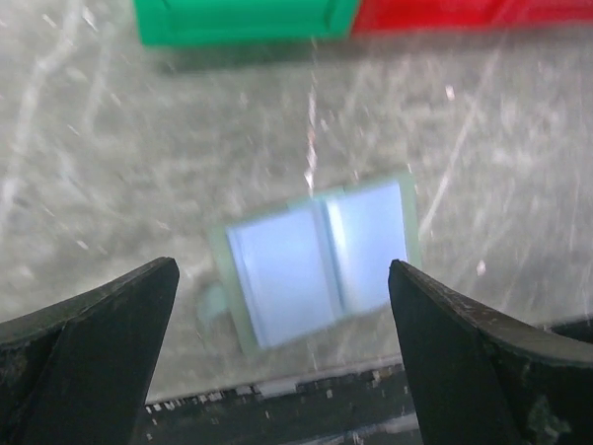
Input: Could you estimate how far point (124,122) is from the camera? Give it in centimetres. Round it.
Output: 23
Input: How far is the card holder at (323,259) from where the picture was taken? Give it in centimetres. Round it.
Output: 28
Input: Looking at this photo, what's the depth of point (401,256)? Give it in centimetres. Round it.
Output: 31
